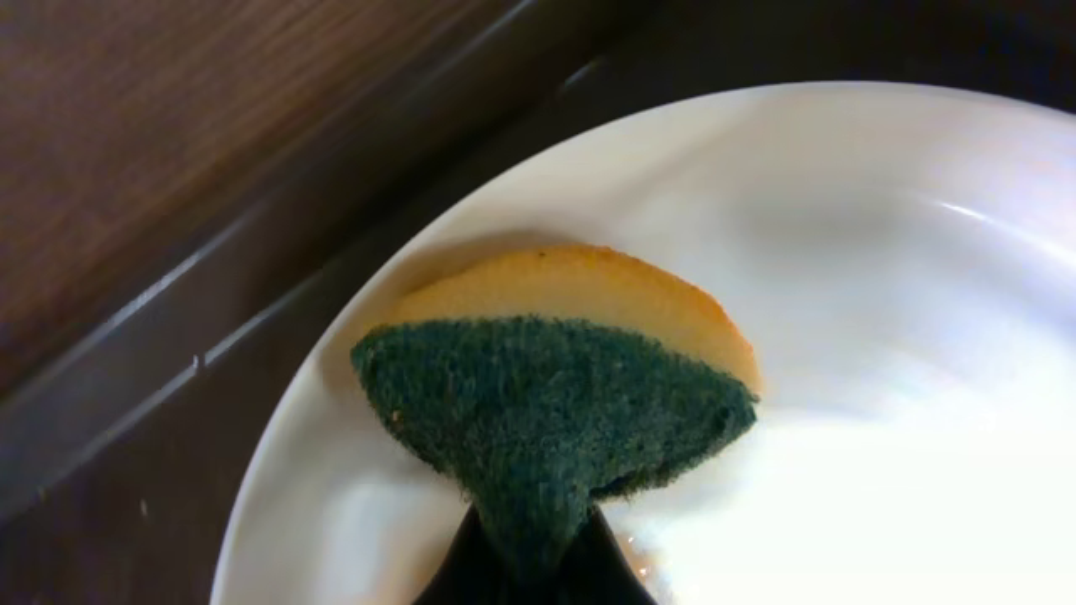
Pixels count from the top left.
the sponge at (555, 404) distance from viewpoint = 7.1 centimetres
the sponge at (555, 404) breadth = 4.7 centimetres
